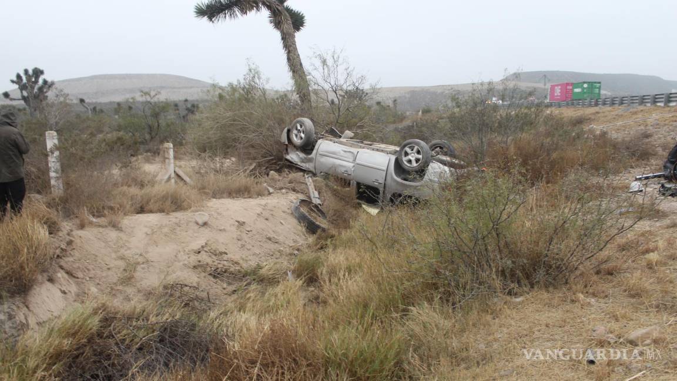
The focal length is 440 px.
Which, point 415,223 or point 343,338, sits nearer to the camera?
point 343,338

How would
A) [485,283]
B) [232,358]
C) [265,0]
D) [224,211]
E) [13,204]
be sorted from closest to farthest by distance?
[232,358] → [485,283] → [13,204] → [224,211] → [265,0]

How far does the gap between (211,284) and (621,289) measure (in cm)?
503

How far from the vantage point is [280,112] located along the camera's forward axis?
1327 centimetres

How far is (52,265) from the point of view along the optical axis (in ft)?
16.6

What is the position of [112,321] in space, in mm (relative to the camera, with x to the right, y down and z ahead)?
(-2276, 1323, 4457)

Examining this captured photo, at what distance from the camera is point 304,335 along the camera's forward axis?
3604mm

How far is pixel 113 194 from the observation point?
724cm

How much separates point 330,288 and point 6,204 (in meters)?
4.24

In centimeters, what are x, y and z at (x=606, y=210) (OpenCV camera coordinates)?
(263, 19, 435)

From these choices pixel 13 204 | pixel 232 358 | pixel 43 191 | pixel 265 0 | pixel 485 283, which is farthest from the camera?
pixel 265 0

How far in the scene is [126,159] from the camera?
9.25 m

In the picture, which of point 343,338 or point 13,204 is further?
point 13,204

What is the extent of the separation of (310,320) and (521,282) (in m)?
2.08

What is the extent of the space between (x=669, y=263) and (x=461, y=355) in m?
2.71

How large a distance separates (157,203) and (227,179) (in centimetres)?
254

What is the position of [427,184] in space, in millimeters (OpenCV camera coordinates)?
(1399, -97, 6953)

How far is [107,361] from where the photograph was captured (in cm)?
392

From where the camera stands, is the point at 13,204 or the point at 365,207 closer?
the point at 13,204

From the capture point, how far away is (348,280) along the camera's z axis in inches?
213

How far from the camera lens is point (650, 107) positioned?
25.3m

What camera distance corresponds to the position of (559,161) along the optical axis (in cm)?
974

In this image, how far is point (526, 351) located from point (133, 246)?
5.24 metres
